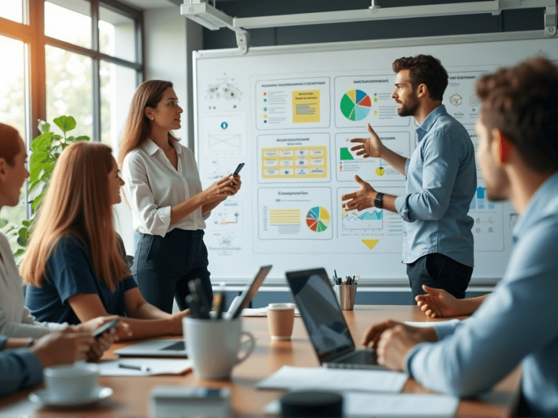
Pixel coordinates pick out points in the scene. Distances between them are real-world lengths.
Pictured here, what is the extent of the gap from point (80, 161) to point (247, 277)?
260 cm

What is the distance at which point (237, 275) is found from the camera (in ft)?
15.0

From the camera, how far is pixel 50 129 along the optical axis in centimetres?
413

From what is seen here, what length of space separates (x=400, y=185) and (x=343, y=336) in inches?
114

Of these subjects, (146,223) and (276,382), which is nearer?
(276,382)

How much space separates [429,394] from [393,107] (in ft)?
11.1

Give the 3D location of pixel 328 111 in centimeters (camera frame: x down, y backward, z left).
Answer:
(-66, -445, -33)

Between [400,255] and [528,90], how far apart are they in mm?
3288

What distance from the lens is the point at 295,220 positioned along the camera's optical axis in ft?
14.7

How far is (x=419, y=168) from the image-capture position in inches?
117

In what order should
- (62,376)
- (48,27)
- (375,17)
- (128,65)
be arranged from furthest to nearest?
(128,65)
(48,27)
(375,17)
(62,376)

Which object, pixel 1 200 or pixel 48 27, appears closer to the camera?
pixel 1 200

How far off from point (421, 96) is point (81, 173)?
170cm

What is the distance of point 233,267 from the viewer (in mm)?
4562

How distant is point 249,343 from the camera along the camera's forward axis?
1.34 meters

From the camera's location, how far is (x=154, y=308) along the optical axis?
2160 mm

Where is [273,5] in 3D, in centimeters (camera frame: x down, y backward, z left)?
(-158, -510, 5)

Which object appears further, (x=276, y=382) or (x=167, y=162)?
(x=167, y=162)

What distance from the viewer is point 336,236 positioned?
4444mm

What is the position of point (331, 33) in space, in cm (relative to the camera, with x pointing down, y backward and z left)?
(-132, -498, -40)

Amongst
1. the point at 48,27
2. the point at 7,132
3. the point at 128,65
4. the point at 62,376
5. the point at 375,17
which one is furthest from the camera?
the point at 128,65

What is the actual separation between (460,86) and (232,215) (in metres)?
1.72

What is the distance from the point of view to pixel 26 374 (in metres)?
1.18
